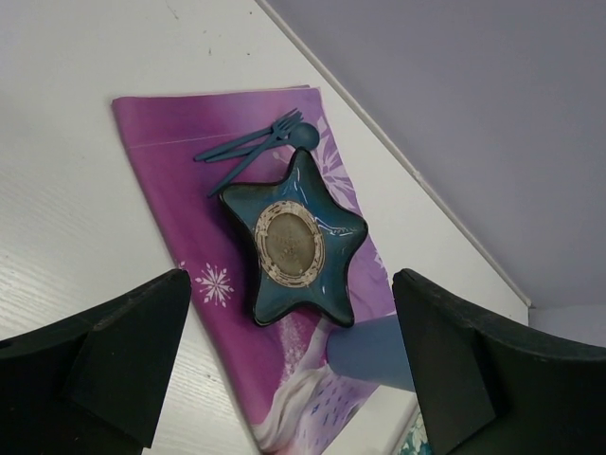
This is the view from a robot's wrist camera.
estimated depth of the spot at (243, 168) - 41.6 centimeters
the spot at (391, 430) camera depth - 49.2 centimeters
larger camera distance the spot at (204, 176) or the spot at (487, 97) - the spot at (487, 97)
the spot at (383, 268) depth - 54.2 centimeters
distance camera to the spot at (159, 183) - 35.1 centimeters
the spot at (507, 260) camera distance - 85.2 centimeters
